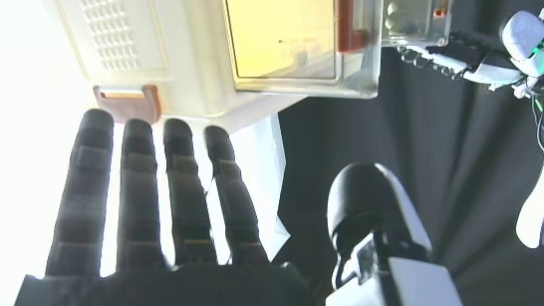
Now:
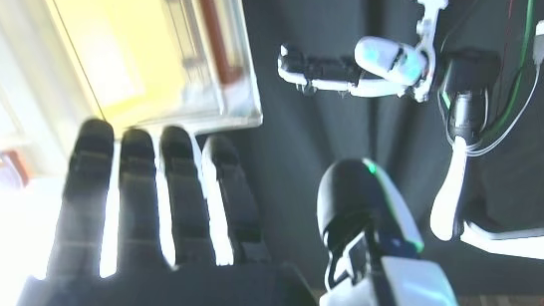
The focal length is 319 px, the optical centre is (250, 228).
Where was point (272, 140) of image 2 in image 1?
[352, 126]
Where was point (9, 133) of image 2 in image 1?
[155, 68]
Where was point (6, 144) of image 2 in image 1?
[149, 79]
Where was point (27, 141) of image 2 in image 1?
[169, 78]
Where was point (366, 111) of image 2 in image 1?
[458, 108]
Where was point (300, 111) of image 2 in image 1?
[387, 100]
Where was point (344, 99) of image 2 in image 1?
[436, 93]
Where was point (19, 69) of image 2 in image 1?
[182, 9]
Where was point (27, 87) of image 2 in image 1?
[185, 26]
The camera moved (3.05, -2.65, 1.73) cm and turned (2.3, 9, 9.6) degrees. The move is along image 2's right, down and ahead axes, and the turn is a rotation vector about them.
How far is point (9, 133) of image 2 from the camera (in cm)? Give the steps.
In image 1: (155, 68)
Lens distortion: too large to triangulate
Depth ≈ 17.7 cm
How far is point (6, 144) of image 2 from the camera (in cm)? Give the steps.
In image 1: (149, 79)
Lens distortion: too large to triangulate
Depth ≈ 18.3 cm
